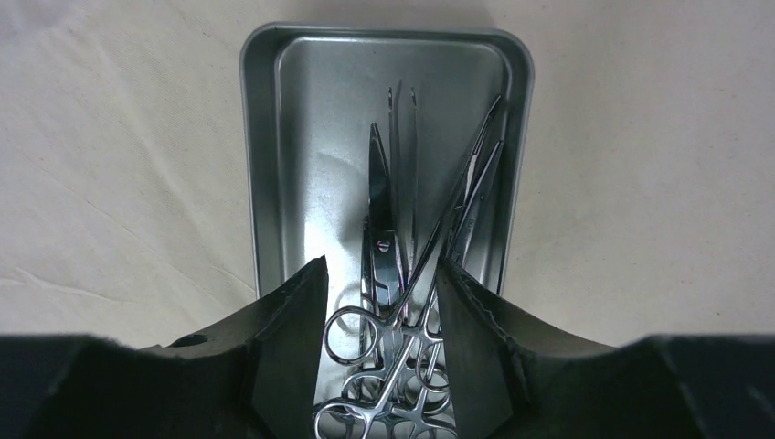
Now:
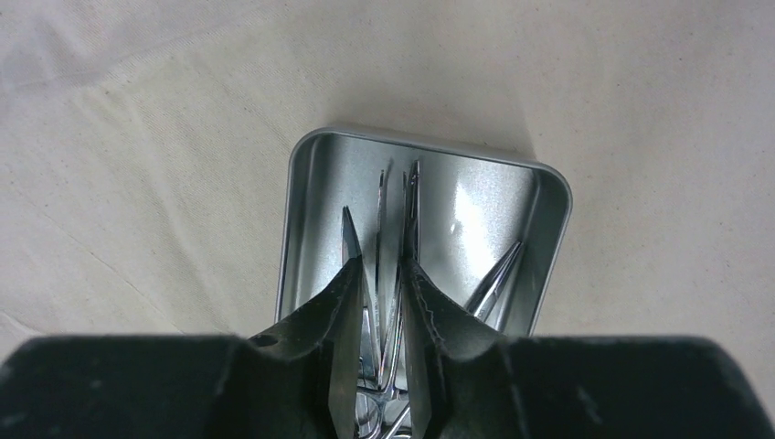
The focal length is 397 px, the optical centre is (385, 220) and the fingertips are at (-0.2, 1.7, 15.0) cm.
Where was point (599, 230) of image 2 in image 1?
[580, 111]
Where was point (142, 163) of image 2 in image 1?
[117, 103]
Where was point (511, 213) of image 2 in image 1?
[482, 104]
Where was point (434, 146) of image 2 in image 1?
[391, 28]
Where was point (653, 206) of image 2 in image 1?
[638, 76]
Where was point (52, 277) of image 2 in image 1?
[59, 231]
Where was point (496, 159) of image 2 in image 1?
[453, 34]
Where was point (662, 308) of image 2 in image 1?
[663, 194]
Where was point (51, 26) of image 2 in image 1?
out of view
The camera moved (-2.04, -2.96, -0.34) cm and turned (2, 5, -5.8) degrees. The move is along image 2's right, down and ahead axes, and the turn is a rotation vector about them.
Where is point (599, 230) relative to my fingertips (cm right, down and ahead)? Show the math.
Match in image 1: (580, 111)
Lens distortion: small
Without the rotation = (580, 111) rotated by (-2, -5, 5.8) degrees = (546, 147)
Parallax in y = 147 − 230 = -83 px
Pixels from centre = 147 − 220 = -73 px
Depth = (focal length × move down − pixels from centre × move ahead) ÷ parallax = (397 × (-2.96) − (-73) × (-0.34)) ÷ (-83) = (-1175.12 − 24.82) ÷ (-83) = -1199.94 ÷ (-83) = 14.5 cm
Right of the camera = (x − centre x) × depth ÷ focal length = (599 − 385) × 14.5 ÷ 397 = 7.8 cm
Down from the camera = (y − centre y) × depth ÷ focal length = (230 − 220) × 14.5 ÷ 397 = 0.4 cm
Offset = (right, down, depth) − fingertips = (7.8, 0.4, 14.5) − (-0.2, 1.7, 15.0) = (8.0, -1.3, -0.5) cm
Would closing now pinch that exact spot? no
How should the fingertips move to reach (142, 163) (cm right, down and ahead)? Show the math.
Match in image 1: (117, 103)
Lens distortion: small
Without the rotation = (117, 103) rotated by (-2, -5, 5.8) degrees = (80, 81)
Parallax in y = 81 − 163 = -82 px
Pixels from centre = 81 − 220 = -139 px
Depth = (focal length × move down − pixels from centre × move ahead) ÷ parallax = (397 × (-2.96) − (-139) × (-0.34)) ÷ (-82) = (-1175.12 − 47.26) ÷ (-82) = -1222.38 ÷ (-82) = 14.9 cm
Right of the camera = (x − centre x) × depth ÷ focal length = (142 − 385) × 14.9 ÷ 397 = -9.1 cm
Down from the camera = (y − centre y) × depth ÷ focal length = (163 − 220) × 14.9 ÷ 397 = -2.1 cm
Offset = (right, down, depth) − fingertips = (-9.1, -2.1, 14.9) − (-0.2, 1.7, 15.0) = (-8.9, -3.8, -0.1) cm
Would closing now pinch that exact spot? no
